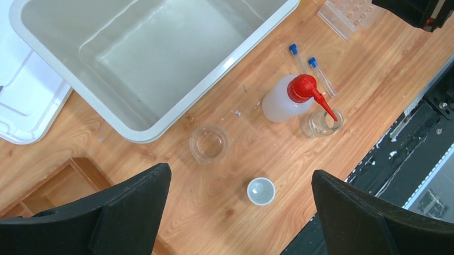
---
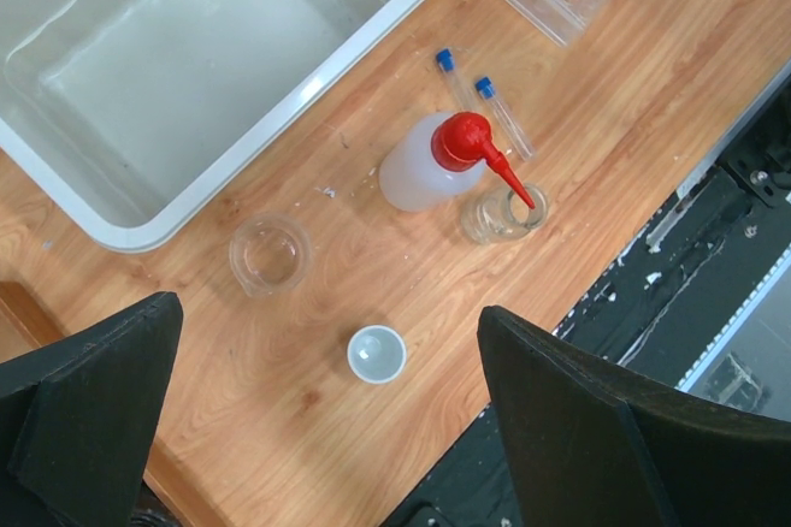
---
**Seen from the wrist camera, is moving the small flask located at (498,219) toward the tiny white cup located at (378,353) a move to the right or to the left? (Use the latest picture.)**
Left

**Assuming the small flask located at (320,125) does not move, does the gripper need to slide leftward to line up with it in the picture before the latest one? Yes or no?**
No

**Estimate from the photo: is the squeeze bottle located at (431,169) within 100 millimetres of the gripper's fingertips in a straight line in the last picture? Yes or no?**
No

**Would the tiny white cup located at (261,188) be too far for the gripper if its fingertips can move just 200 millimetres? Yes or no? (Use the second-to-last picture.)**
Yes

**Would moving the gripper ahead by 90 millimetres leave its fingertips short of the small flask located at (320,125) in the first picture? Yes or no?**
Yes

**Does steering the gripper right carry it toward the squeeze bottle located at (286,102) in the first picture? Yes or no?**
Yes

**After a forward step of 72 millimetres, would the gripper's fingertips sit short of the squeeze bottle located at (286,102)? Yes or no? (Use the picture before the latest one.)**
Yes

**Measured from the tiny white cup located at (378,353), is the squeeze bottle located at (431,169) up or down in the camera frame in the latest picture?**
Up

